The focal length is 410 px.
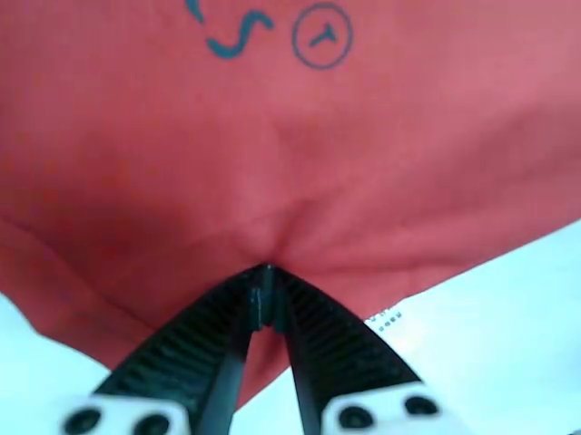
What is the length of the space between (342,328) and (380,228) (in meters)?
0.039

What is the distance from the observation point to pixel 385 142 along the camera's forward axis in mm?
113

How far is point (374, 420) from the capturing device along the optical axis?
74 millimetres

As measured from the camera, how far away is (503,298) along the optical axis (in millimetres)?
131

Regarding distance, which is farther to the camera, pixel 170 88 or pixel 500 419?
pixel 500 419

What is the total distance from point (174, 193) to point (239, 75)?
3.6 cm

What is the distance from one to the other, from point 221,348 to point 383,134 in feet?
0.227

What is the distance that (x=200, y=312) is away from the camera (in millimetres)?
105

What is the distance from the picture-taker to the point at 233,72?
0.098 meters

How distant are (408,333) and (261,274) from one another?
0.053m

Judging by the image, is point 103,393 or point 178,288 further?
point 178,288

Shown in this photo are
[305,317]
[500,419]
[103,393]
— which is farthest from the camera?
[500,419]

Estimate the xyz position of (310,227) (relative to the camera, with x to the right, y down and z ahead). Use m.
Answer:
(0.006, 0.003, 0.123)

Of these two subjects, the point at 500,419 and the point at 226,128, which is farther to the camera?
the point at 500,419

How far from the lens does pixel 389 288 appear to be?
0.135 meters

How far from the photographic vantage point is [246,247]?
0.407 feet

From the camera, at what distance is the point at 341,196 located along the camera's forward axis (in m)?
0.119

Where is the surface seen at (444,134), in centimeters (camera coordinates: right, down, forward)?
(4.3, -2.3, 11.4)

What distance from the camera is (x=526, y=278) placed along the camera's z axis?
12.8 cm

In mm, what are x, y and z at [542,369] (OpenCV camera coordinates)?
(94, 57, 153)

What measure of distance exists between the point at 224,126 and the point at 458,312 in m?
0.093

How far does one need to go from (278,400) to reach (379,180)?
8.6 cm

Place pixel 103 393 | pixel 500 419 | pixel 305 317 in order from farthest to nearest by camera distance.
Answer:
pixel 500 419 > pixel 305 317 > pixel 103 393
